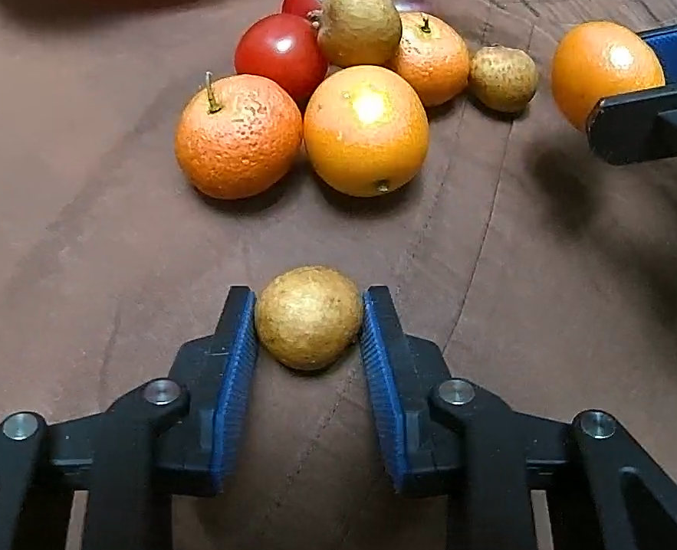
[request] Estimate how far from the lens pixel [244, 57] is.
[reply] Around 5.4 in.
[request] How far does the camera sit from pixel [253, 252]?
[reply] Around 5.5 in.
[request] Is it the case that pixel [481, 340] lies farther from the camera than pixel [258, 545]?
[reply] Yes.
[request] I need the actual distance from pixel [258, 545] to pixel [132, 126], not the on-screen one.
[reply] Around 5.5 in.
